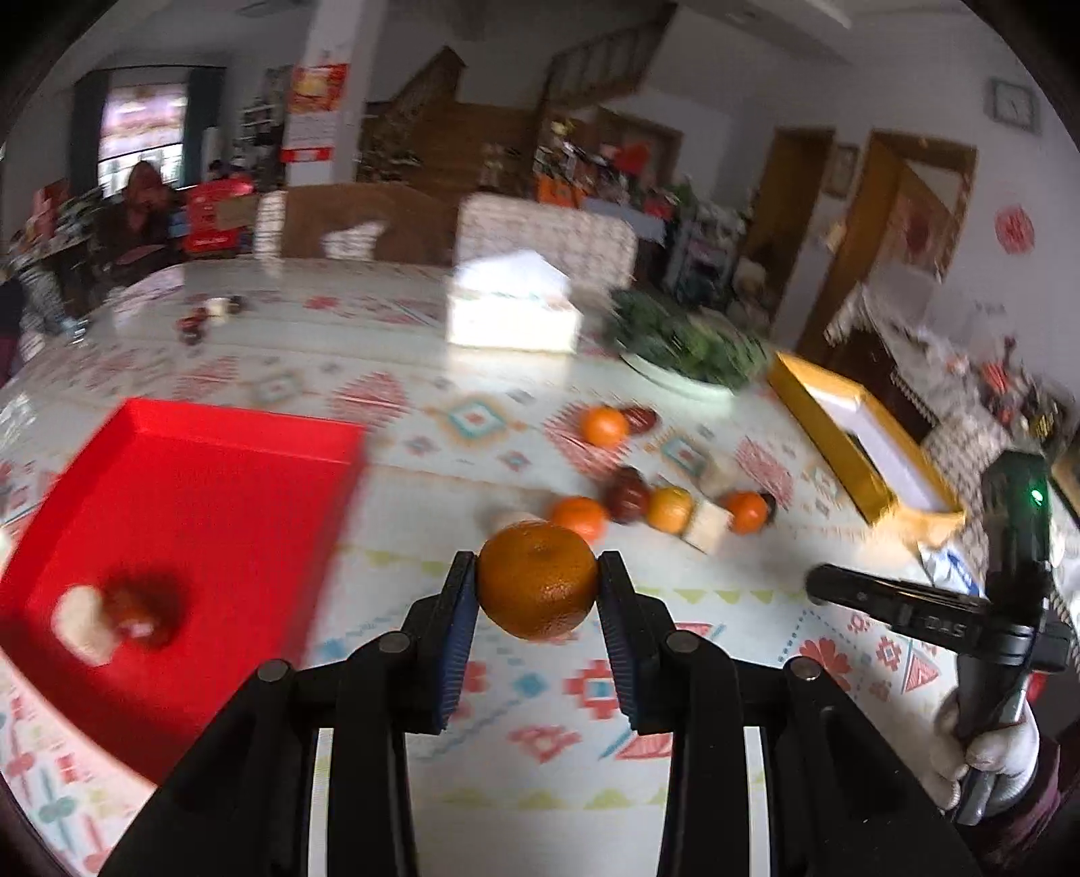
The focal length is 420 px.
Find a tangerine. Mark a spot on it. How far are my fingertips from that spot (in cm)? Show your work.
Where the fingertips would meet: pixel (537, 562), depth ≈ 13.1 cm
Tangerine: pixel (538, 594), depth ≈ 10.2 cm
Ahead = object depth - fingertip depth = 10.2 - 13.1 = -2.9 cm
Right of the fingertips ≈ 0.0 cm
Down from the fingertips ≈ 0.1 cm
Distance = sqrt(ahead^2 + right^2 + down^2) = sqrt((-2.9)^2 + 0.0^2 + 0.1^2) = 2.9 cm
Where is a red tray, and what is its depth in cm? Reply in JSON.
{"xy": [203, 513], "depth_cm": 19.9}
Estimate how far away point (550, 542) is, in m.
0.111
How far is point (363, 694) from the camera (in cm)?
6.0
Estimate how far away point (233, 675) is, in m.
0.137
